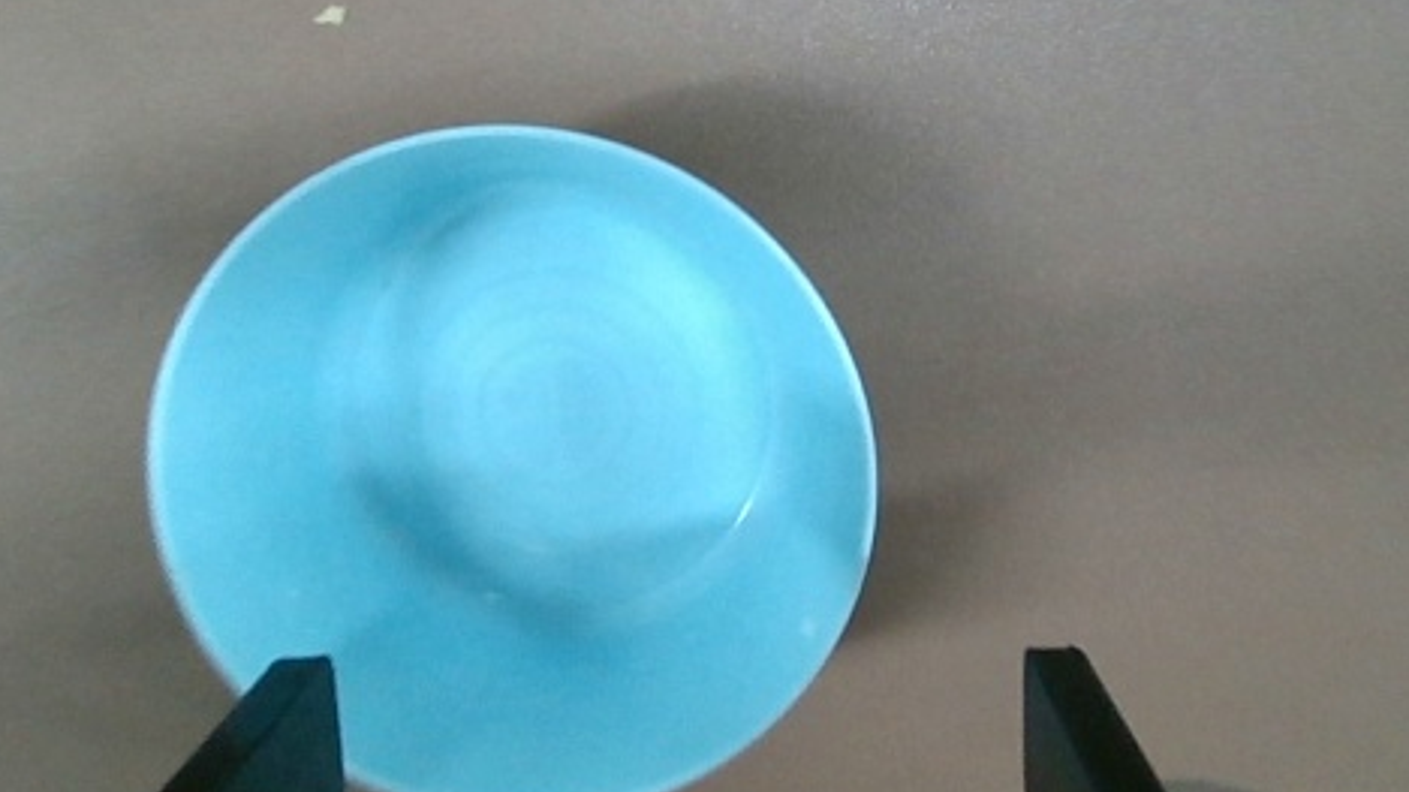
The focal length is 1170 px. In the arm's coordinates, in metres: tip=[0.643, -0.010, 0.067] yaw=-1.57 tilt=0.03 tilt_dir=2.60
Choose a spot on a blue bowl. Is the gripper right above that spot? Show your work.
Blue bowl: at (513, 468)
Where the gripper would land: (709, 492)
Error right in the image ≈ -0.040 m
Error up in the image ≈ 0.005 m
Image right, in the arm's axes = (cos(yaw), sin(yaw)) = (cos(-1.57), sin(-1.57)) = (0.001, -1.000)
Image up, in the arm's axes = (-sin(yaw), cos(yaw)) = (1.000, 0.001)
Move = error right × image right + error up × image up = -0.040 × (0.001, -1.000) + 0.005 × (1.000, 0.001) = (0.005, 0.040) m
Target = tip + move = (0.643, -0.010) + (0.005, 0.040) = (0.648, 0.030) m
Length of the move = √(0.005² + 0.040²) = 0.040 m
Lined up (within 0.02 m)? 0.040 ≥ 0.02, so no
